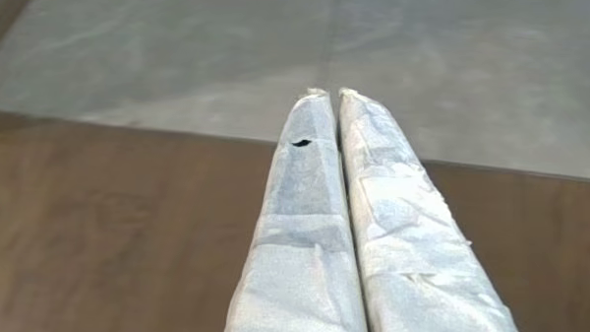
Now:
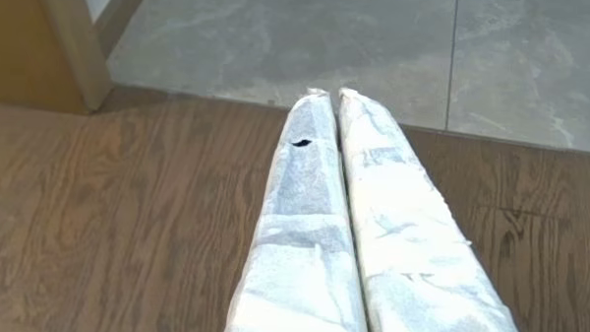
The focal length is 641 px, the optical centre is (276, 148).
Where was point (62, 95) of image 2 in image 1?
out of view
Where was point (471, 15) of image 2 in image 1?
[348, 24]
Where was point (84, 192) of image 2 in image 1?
out of view
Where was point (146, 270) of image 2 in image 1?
out of view
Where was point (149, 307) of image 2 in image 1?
out of view
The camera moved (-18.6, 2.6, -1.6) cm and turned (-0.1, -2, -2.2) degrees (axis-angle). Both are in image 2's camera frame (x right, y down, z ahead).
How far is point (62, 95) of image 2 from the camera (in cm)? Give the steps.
Match in image 1: out of view, so can't triangulate
Depth by eye ≈ 105.9 cm
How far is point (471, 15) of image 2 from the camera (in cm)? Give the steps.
Match in image 1: (348, 24)
Lens distortion: small
With the camera's turn undone = (348, 24) rotated by (0.1, 2, 2.2) degrees = (376, 26)
Disparity in x = 376 - 471 = -95 px
Pixels from centre = 376 - 276 = 100 px
Depth = (focal length · move right - pixels from centre · move ahead) / disparity = (641 · (-18.6) - 100 · (-1.6)) / (-95) = (-11922.6 - (-160)) / (-95) = -11762.6 / (-95) = 123.8 cm
